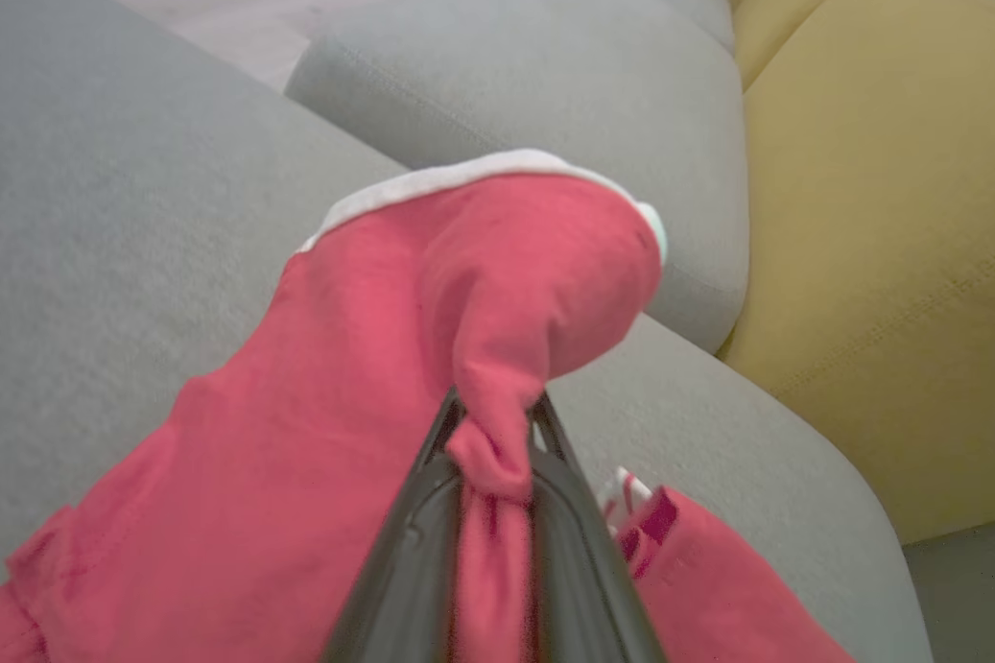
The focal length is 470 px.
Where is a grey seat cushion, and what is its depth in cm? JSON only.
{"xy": [551, 61], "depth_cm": 60.3}
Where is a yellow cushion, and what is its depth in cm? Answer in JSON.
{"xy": [917, 333], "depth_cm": 38.2}
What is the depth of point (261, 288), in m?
0.215
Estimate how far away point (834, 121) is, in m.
0.632
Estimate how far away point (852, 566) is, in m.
0.315
